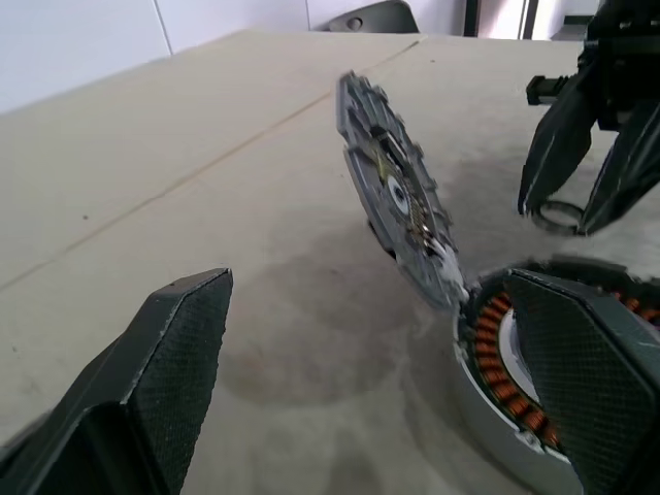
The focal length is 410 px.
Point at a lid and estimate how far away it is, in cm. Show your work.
Pixel: (395, 186)
Edges: (346, 74), (449, 307)
Span in pixels = sqrt((449 - 346)^2 + (307 - 74)^2) = 255 px
Real span ≈ 8.1 cm
Depth = focal length * real span / span in pixels = 410 * 8.1 / 255 = 13.0 cm
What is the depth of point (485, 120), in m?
0.33
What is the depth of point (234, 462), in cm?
14.2
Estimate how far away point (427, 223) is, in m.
0.15
